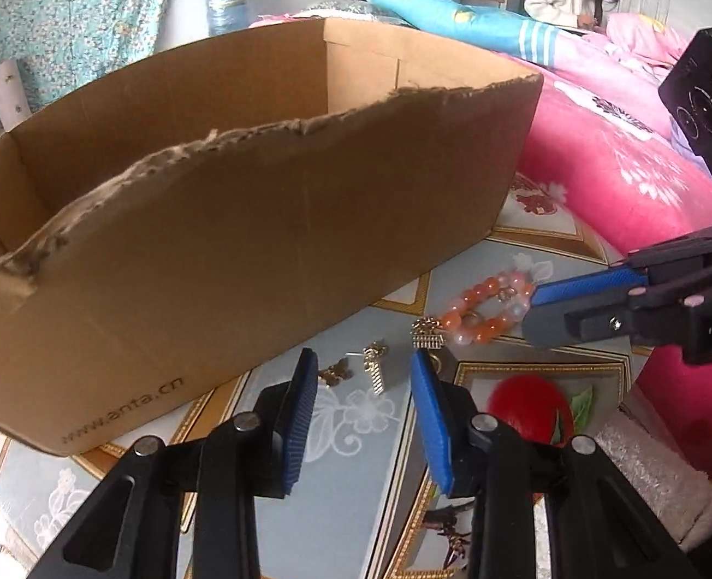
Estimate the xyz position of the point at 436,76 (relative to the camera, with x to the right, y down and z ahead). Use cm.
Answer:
(5.3, -13.9, 18.4)

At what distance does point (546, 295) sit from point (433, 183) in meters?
0.070

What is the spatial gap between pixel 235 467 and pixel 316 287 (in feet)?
0.273

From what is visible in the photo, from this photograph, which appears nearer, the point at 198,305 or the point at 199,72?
the point at 198,305

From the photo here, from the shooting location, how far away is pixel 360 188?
0.356 feet

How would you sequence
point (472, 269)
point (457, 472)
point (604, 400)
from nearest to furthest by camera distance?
1. point (457, 472)
2. point (604, 400)
3. point (472, 269)

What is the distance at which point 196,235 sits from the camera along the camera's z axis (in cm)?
8.3

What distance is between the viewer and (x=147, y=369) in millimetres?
105

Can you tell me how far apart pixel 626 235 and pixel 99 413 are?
0.417 m

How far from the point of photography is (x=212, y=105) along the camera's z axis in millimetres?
236

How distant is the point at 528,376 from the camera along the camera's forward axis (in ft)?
0.496

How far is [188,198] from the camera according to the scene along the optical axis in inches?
2.89

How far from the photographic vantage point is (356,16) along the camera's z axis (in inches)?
22.72

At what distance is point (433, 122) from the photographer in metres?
0.105

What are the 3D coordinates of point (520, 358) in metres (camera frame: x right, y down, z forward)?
(0.086, 0.037, 0.159)

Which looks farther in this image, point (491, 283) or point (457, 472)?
point (491, 283)

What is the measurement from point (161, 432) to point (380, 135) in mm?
156

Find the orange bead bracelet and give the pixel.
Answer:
(488, 305)

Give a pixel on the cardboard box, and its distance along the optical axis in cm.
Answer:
(229, 250), 9.4 cm
